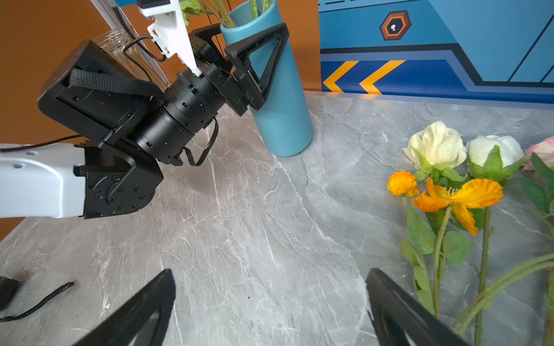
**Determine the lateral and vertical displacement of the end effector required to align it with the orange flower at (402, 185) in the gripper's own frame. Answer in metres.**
right 0.183 metres and down 0.052 metres

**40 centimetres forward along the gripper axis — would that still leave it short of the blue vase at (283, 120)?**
no

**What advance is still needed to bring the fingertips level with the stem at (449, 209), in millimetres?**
104 millimetres

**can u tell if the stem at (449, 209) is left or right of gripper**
right

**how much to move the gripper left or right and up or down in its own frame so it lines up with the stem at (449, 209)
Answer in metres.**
right 0.195 metres and down 0.045 metres

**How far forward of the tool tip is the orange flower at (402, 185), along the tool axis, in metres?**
0.161 metres

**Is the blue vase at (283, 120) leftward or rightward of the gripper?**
right

